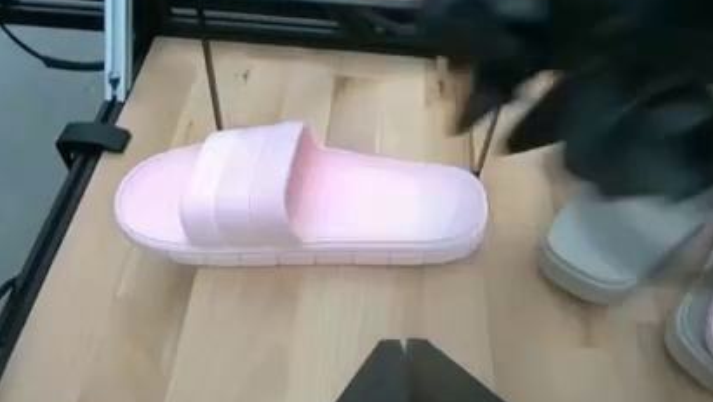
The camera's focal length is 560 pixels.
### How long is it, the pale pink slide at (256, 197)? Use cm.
About 25.3 centimetres.

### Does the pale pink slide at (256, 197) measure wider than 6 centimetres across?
Yes.

